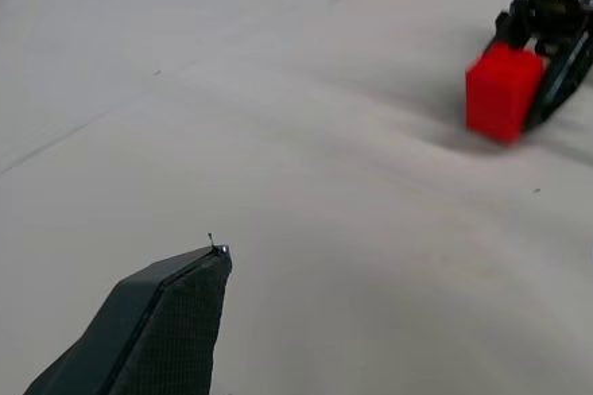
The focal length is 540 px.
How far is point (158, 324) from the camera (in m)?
0.070
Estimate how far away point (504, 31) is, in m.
0.325
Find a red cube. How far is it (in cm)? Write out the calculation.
Location: (502, 89)
Opposite edges: (482, 135), (513, 48)
Span in pixels = sqrt((513 - 482)**2 + (135 - 48)**2) = 92 px
Physical span ~ 5.2 cm
Depth = focal length * physical span / span in pixels = 540 * 5.2 / 92 = 30.5 cm
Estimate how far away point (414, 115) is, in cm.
34.3
